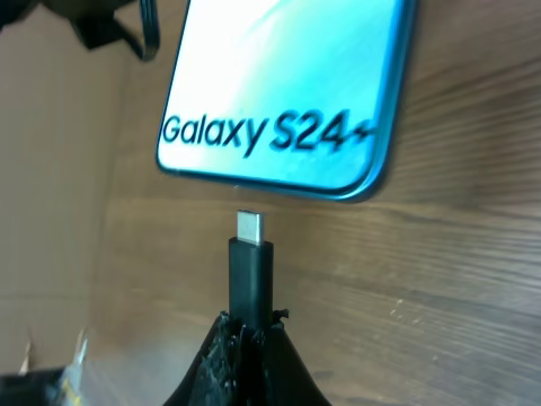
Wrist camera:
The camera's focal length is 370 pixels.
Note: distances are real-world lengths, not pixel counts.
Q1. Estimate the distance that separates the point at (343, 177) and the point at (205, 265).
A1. They're about 46.8 centimetres apart.

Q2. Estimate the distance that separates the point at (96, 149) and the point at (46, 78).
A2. They're about 17.1 centimetres apart.

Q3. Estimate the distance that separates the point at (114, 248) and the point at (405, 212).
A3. They're about 63.3 centimetres apart.

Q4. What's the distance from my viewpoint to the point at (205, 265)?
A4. The depth is 51.9 centimetres.

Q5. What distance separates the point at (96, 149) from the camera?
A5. It's roughly 80.9 centimetres from the lens.

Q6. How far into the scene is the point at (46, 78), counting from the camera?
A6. 73.1 centimetres or so.

